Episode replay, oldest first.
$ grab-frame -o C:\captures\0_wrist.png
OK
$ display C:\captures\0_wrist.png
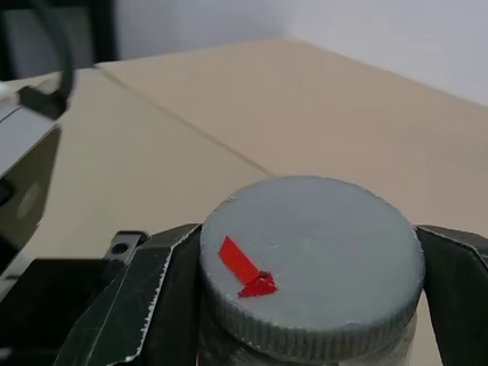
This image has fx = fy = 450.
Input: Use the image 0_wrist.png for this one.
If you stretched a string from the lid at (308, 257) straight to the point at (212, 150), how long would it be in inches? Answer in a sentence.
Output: In the real scene, the lid at (308, 257) and the point at (212, 150) are separated by 14.5 inches, point to point.
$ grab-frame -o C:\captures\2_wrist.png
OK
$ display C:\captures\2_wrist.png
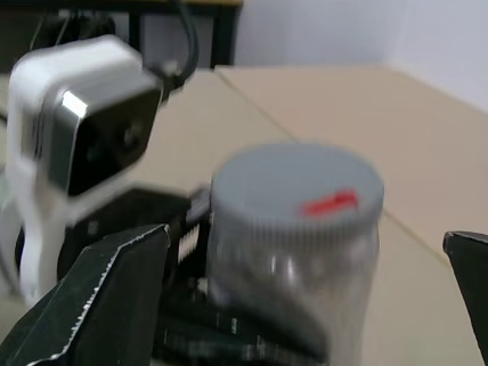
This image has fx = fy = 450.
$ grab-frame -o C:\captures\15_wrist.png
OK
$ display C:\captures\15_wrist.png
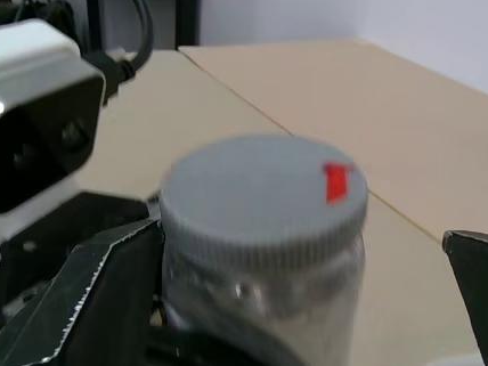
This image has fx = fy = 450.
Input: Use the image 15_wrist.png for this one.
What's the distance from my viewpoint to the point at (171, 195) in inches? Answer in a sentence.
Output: The point at (171, 195) sits 3.9 inches from the camera.
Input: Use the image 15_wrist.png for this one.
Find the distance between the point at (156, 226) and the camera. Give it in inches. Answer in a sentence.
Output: The picture puts the point at (156, 226) at a depth of 3.9 inches.
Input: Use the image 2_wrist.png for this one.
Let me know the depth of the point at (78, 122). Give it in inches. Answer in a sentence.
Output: The distance from the camera to the point at (78, 122) comes out to 5.2 inches.
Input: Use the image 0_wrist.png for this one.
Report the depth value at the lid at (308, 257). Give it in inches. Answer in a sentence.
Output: The distance between the lens and the lid at (308, 257) is 3.3 inches.
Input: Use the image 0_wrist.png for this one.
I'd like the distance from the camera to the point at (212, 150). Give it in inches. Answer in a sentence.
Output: The range from the camera to the point at (212, 150) is 17.7 inches.
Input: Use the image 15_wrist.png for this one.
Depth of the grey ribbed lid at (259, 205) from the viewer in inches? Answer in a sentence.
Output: The estimated depth of the grey ribbed lid at (259, 205) from the camera is 3.7 inches.
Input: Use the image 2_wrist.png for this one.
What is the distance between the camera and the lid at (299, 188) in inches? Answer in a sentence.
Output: In camera coordinates, the lid at (299, 188) has a depth of 4.5 inches.
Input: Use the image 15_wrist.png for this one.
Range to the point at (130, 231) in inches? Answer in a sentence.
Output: In camera coordinates, the point at (130, 231) has a depth of 3.5 inches.
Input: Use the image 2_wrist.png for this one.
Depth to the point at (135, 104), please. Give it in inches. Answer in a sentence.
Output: The camera is separated from the point at (135, 104) by 5.9 inches.
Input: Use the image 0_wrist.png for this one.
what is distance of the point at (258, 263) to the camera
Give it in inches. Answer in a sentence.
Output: The depth of the point at (258, 263) is 3.3 inches.
